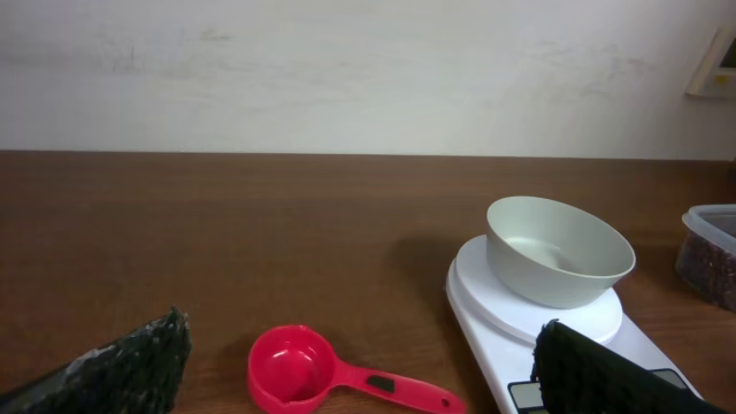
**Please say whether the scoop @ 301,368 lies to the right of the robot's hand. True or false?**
false

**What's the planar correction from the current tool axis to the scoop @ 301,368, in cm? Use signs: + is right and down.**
-4.7, 14.8

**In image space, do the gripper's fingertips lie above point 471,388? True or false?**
true

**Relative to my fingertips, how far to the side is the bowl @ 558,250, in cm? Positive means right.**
18.8

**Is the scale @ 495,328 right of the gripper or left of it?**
right

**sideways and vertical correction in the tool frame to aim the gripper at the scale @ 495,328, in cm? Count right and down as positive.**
10.2, 14.6

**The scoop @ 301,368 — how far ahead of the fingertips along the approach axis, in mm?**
117

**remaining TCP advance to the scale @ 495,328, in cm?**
15.5

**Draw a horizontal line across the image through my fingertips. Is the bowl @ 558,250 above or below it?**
above

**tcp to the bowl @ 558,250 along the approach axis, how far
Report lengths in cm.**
24.2

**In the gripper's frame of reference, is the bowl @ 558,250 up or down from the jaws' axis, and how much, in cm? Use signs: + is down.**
12.8

